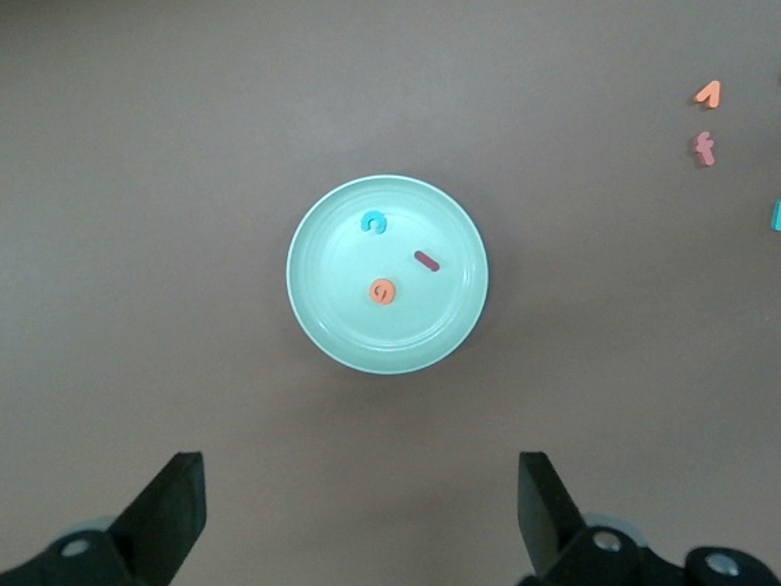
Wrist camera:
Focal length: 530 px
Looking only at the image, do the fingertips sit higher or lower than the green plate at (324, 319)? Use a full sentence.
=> The fingertips are lower in the image.
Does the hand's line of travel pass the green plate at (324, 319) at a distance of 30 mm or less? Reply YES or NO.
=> NO
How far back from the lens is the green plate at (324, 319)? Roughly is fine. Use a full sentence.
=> The z-distance from the camera to the green plate at (324, 319) is 539 mm.
